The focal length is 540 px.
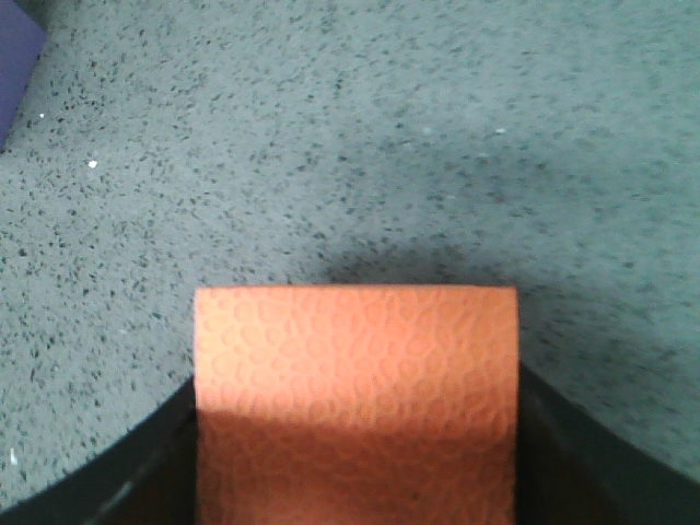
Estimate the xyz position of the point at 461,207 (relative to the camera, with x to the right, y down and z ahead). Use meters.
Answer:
(0.042, -0.016, 0.199)

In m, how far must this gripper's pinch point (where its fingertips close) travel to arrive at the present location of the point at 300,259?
0.091

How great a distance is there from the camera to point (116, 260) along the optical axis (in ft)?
0.674

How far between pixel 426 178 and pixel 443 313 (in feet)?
0.354

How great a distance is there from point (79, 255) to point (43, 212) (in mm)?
24

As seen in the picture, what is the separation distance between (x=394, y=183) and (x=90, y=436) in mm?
143

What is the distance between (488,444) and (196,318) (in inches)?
2.34

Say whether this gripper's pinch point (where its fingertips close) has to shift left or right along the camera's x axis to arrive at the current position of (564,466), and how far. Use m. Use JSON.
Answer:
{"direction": "right", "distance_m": 0.028}

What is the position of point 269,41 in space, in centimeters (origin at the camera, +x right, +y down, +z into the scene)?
(-3.1, -8.5, 22.0)

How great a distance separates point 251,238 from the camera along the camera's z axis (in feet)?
0.666

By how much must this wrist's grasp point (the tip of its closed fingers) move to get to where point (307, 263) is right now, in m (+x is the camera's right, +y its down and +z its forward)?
(-0.017, -0.027, 0.083)

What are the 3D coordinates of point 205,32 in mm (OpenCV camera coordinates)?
(-58, -89, 223)

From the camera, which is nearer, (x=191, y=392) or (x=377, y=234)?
(x=191, y=392)

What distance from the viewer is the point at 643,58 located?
0.205 metres

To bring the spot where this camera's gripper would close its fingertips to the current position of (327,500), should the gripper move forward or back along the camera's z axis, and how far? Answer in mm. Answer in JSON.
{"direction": "back", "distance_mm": 18}

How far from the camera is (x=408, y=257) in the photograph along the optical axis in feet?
0.646

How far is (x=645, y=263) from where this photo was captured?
0.623ft

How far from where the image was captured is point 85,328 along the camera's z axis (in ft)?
0.660

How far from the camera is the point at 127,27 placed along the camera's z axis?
0.225 m

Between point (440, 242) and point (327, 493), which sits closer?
point (327, 493)

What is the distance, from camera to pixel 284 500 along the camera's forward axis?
9.9cm

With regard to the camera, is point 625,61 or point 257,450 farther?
point 625,61

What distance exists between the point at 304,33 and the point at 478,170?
9.0cm

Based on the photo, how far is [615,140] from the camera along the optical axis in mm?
200

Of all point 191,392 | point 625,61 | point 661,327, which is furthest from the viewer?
point 625,61

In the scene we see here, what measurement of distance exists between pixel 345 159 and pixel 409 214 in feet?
0.109

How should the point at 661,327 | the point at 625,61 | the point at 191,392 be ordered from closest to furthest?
1. the point at 191,392
2. the point at 661,327
3. the point at 625,61
